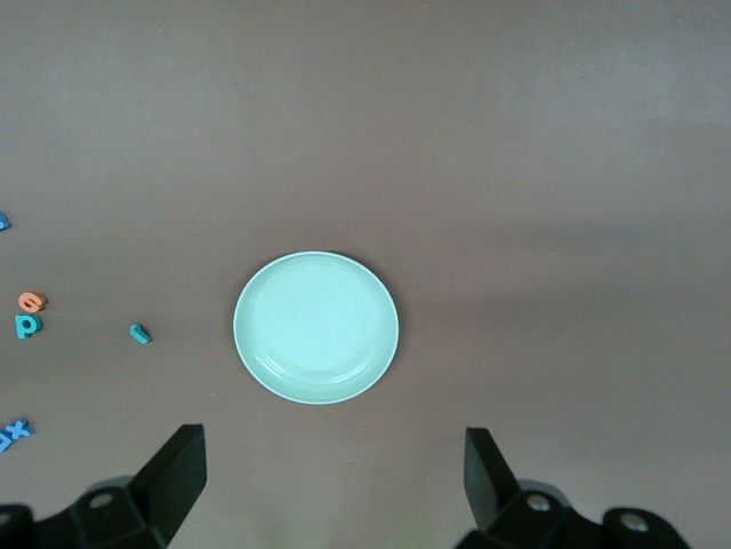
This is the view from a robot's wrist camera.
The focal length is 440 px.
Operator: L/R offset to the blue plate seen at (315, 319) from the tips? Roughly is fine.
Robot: left 0.05 m
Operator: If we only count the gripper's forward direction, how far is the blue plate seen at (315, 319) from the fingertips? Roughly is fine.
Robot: about 0.39 m
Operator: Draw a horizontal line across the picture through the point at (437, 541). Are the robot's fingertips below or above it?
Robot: above
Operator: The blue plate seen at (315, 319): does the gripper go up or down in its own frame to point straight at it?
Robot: down
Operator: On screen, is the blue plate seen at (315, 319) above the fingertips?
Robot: yes
